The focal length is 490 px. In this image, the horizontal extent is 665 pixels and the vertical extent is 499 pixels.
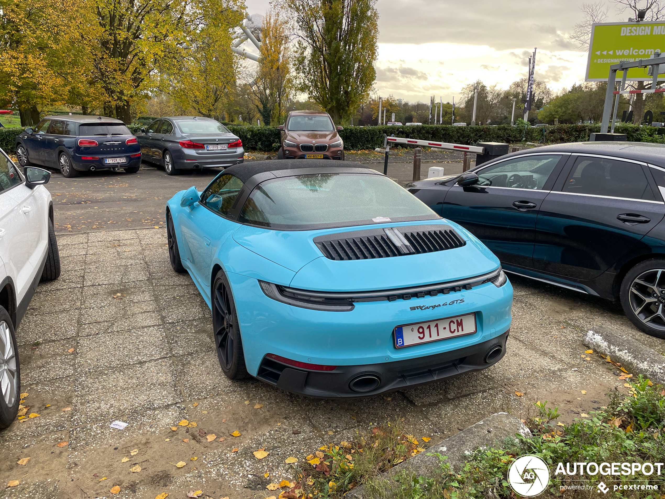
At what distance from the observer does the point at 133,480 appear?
97.5 inches

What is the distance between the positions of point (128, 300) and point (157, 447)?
2471 mm

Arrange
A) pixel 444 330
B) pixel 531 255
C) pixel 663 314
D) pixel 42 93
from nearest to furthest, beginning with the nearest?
pixel 444 330
pixel 663 314
pixel 531 255
pixel 42 93

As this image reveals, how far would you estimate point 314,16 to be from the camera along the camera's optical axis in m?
23.6

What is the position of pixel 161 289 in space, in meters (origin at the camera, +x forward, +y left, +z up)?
(5.23, 1.81, -0.42)

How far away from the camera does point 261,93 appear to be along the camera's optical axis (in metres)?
43.6

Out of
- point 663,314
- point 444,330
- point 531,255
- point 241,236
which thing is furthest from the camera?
point 531,255

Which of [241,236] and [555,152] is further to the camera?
[555,152]

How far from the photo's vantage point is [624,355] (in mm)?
3654

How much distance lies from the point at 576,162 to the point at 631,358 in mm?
2090

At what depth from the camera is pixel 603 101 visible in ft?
190

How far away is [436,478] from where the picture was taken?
7.34ft

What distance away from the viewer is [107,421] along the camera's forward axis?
297 cm

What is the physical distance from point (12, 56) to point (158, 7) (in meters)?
6.56

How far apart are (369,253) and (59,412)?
2151mm

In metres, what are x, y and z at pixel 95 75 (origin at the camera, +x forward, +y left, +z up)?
(22.52, 10.81, 7.92)

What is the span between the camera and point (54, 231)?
636 centimetres

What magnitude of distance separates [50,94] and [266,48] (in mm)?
19762

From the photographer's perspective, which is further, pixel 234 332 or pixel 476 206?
pixel 476 206

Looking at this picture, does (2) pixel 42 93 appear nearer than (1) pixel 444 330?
No

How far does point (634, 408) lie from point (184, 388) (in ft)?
9.11

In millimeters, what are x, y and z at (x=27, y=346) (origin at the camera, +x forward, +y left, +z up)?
(3914, 2419, -773)

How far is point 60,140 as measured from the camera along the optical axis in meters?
13.6
